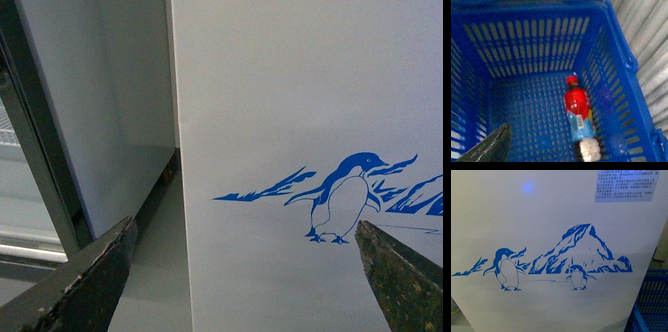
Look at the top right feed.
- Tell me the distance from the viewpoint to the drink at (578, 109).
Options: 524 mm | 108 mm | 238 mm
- 524 mm
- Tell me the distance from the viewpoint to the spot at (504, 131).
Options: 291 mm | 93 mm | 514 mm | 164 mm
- 93 mm
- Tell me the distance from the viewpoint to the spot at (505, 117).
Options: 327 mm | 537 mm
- 537 mm
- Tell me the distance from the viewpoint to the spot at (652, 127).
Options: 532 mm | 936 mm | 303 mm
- 303 mm
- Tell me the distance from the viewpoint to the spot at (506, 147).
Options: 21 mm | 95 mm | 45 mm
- 95 mm
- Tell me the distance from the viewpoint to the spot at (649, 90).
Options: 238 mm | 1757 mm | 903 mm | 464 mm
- 464 mm
